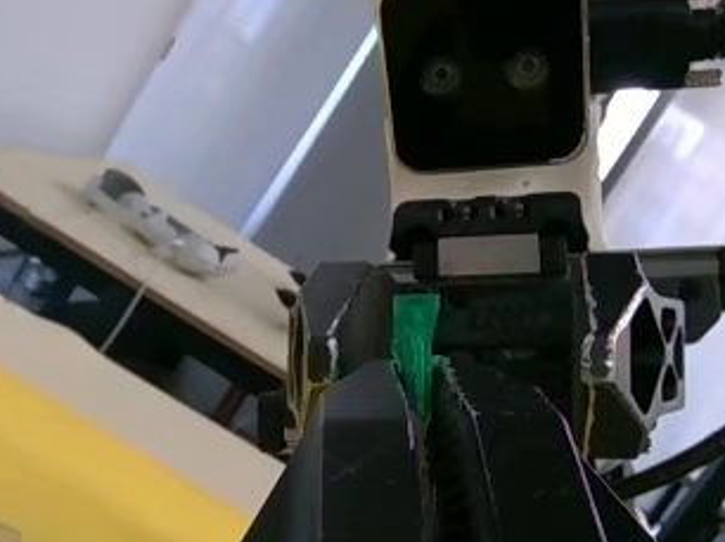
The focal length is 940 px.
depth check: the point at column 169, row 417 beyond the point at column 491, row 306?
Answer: yes
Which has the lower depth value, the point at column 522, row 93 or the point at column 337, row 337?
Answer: Between the point at column 522, row 93 and the point at column 337, row 337, the one more in the foreground is the point at column 337, row 337.
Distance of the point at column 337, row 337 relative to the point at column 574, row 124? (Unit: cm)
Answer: The real-world distance between the point at column 574, row 124 and the point at column 337, row 337 is approximately 8.0cm.
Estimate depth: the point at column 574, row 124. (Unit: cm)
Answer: The depth of the point at column 574, row 124 is 20.5cm.
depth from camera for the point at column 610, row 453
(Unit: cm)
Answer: The z-distance from the camera to the point at column 610, row 453 is 17.0cm.
